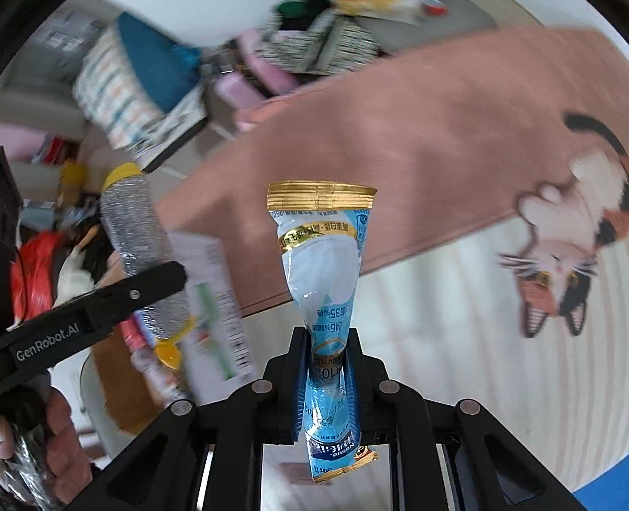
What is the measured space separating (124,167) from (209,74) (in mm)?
910

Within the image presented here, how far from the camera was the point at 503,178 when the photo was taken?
0.199 meters

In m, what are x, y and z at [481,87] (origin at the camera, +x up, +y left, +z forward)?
(0.190, -0.182, 0.205)

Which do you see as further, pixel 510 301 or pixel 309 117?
pixel 309 117

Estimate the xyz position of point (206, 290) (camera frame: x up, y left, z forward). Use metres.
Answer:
(-0.038, 0.118, 0.269)

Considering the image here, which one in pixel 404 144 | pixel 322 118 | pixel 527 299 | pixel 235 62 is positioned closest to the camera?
pixel 527 299

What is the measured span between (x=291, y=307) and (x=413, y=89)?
0.917 feet

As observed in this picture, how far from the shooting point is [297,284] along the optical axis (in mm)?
94

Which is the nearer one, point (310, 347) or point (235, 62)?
point (310, 347)

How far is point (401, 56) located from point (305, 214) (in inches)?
11.66

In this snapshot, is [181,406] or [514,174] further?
[514,174]

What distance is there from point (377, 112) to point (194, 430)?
30.2 cm

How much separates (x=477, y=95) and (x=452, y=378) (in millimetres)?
297

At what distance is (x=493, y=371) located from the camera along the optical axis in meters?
0.193

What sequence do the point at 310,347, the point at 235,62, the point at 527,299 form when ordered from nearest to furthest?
the point at 310,347 → the point at 527,299 → the point at 235,62

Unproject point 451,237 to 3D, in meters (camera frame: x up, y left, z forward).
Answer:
(0.017, -0.125, 0.220)

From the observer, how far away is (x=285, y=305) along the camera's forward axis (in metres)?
0.285

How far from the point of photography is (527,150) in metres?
0.187

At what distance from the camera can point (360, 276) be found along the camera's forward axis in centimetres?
25.3

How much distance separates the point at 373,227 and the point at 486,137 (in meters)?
0.155

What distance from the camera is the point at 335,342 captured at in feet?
0.321

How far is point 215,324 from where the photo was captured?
0.261m

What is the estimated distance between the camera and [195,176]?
36.0cm
